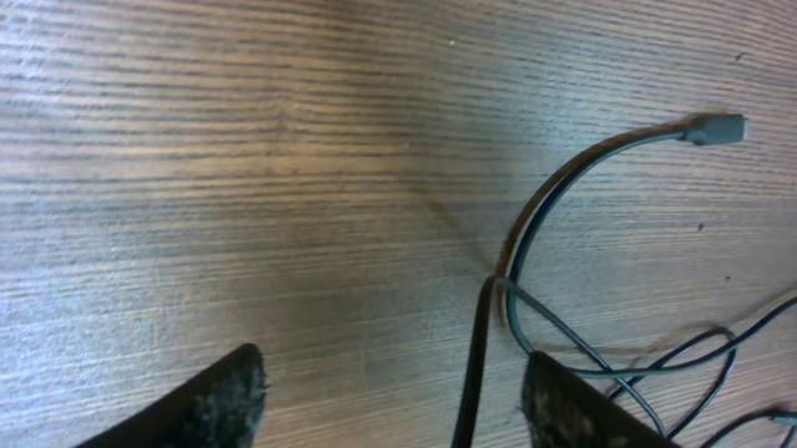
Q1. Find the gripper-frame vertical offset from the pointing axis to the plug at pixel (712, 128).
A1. The gripper should go 3.4 centimeters up.

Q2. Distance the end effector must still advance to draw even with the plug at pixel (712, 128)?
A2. 10.3 centimeters along the approach axis.

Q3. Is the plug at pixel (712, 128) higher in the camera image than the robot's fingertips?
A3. Yes.

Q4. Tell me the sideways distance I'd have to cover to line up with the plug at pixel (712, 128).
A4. Maybe 13.6 centimeters right.

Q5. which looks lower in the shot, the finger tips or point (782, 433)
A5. In the shot, point (782, 433) appears lower than the finger tips.

